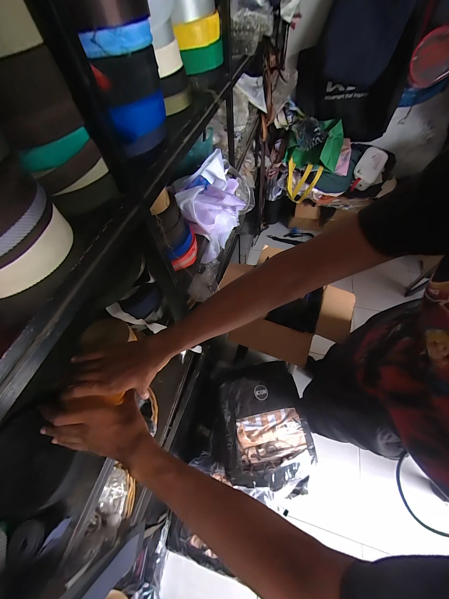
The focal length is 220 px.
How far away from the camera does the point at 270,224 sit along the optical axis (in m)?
1.974

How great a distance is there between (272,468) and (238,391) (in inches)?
9.58

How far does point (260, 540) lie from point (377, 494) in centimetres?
116.8

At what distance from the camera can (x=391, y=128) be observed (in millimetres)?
1443

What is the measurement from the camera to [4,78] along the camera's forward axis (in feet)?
0.616

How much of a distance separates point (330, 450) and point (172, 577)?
2.913ft

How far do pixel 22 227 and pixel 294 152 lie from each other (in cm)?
168.0

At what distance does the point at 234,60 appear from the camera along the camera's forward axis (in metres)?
0.663

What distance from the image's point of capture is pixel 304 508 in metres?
0.992

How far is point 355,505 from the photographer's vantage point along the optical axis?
0.972 metres

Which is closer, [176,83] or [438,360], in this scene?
[438,360]

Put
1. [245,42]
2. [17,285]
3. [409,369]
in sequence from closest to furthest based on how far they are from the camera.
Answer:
[17,285]
[409,369]
[245,42]

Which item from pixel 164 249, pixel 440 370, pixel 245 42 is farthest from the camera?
pixel 245 42

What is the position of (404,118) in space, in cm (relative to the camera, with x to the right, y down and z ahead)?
(115.6, -116.5, 138.9)

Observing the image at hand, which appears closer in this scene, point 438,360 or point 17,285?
point 17,285

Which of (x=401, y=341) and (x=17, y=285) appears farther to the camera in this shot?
(x=401, y=341)

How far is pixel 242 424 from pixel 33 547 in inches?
21.65

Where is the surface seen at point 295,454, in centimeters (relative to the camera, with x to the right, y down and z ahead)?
(23.0, 50.1, 69.8)

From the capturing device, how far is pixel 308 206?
1.690m

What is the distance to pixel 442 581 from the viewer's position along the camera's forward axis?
0.155 m

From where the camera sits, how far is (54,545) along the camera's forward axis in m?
0.307

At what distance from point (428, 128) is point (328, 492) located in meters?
2.266

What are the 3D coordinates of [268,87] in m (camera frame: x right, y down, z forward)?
(0.209, -1.006, 1.025)
